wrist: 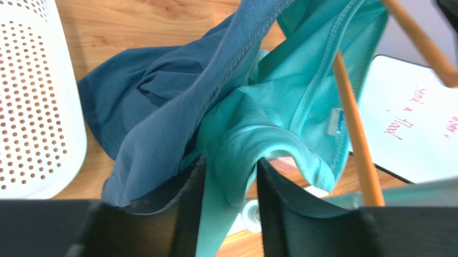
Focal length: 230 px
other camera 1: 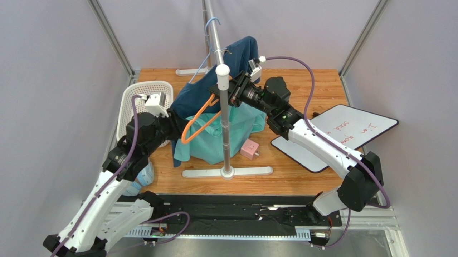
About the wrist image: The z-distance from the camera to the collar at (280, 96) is 171 millimetres.
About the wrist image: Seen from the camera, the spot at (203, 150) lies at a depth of 145 millimetres.
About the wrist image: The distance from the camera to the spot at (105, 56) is 423 millimetres.
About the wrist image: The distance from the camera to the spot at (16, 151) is 329 millimetres.
